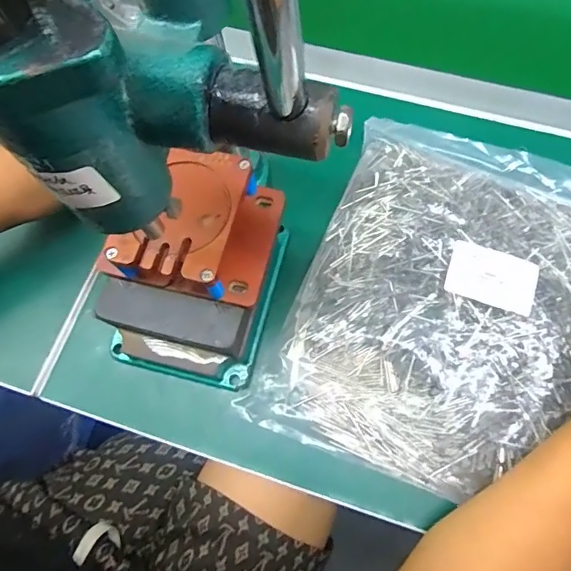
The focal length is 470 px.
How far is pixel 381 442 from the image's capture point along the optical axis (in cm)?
33.8

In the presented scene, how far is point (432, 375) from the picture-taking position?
1.095 ft

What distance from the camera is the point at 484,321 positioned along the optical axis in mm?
324

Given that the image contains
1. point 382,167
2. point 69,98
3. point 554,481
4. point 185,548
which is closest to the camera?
point 69,98

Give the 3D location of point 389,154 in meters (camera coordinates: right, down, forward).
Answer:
(0.090, -0.113, 0.396)

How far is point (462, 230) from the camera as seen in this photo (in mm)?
341

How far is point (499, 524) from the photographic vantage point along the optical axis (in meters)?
0.285

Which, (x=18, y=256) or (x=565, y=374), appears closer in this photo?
(x=565, y=374)

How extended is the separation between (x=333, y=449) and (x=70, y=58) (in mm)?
291

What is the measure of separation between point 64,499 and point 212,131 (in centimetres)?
44.7

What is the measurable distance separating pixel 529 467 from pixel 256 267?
0.212 metres

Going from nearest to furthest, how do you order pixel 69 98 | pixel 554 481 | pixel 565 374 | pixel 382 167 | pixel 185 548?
1. pixel 69 98
2. pixel 554 481
3. pixel 565 374
4. pixel 382 167
5. pixel 185 548

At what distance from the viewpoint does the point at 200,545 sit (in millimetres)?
432

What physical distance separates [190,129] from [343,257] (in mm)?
218

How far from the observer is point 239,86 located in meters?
0.166

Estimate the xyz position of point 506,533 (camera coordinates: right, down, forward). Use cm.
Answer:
(13.2, 14.6, 28.1)

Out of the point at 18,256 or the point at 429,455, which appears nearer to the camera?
the point at 429,455

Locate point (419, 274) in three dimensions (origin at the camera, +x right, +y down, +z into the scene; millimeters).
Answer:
(99, -8, 341)

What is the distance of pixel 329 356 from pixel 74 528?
1.000 feet

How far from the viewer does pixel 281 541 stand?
428 mm

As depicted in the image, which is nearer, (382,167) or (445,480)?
(445,480)

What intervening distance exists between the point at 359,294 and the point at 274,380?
0.297 ft

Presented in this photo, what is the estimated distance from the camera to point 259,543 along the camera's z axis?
42.5cm
